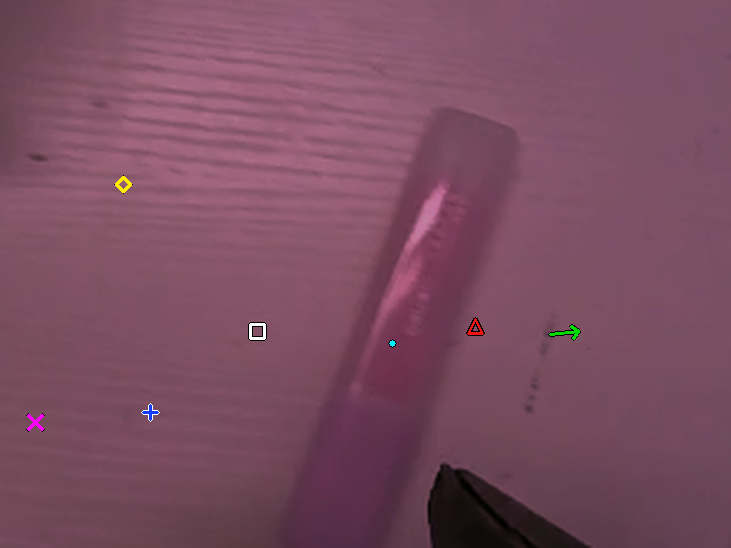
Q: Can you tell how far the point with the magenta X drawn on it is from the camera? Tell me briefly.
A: It's roughly 9.9 inches from the lens.
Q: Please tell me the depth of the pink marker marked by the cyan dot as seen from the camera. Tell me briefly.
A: It's roughly 9.6 inches from the lens.
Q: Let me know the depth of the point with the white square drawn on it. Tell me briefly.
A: Depth: 10.0 inches.
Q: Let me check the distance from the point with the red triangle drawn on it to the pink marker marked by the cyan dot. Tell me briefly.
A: The distance is about 1.0 inches.
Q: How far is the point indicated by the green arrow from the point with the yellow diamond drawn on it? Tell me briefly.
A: 4.9 inches
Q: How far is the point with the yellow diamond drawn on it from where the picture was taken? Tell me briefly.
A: About 9.9 inches from the camera.
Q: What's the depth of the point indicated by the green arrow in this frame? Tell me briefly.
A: Maybe 10.0 inches.
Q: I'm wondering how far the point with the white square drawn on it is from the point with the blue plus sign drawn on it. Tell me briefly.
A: 1.4 inches
